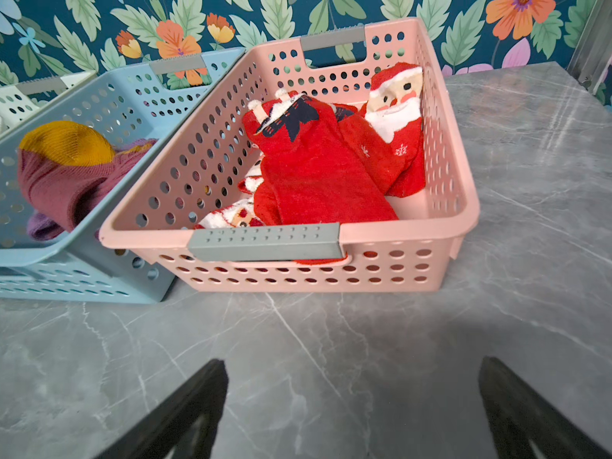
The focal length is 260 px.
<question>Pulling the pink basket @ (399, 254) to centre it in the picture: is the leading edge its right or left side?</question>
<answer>left</answer>
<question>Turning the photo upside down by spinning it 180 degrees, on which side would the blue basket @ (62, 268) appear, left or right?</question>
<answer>right</answer>
